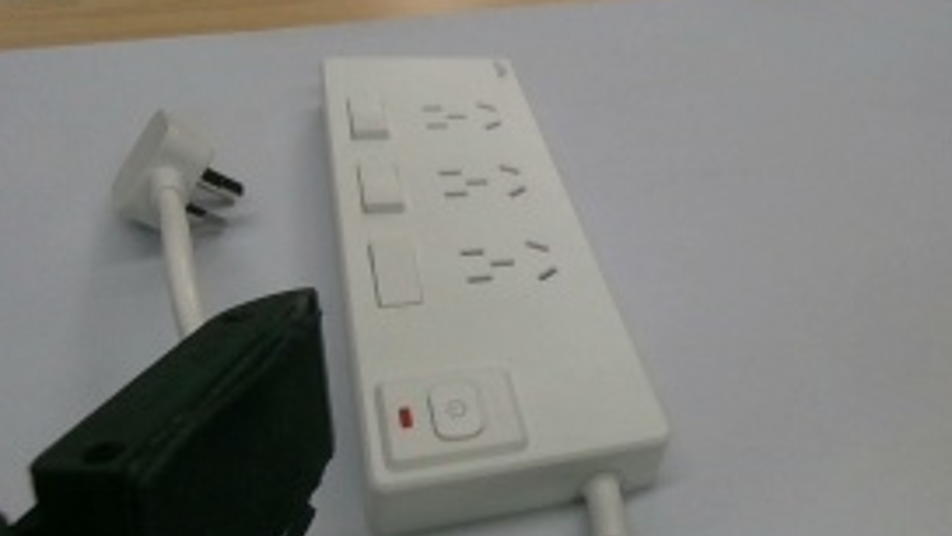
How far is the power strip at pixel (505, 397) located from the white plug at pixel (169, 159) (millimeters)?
141 millimeters
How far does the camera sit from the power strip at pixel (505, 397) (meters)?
0.217 meters
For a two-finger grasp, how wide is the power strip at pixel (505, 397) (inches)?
3.3 inches
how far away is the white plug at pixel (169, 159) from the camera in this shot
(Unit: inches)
9.9 inches
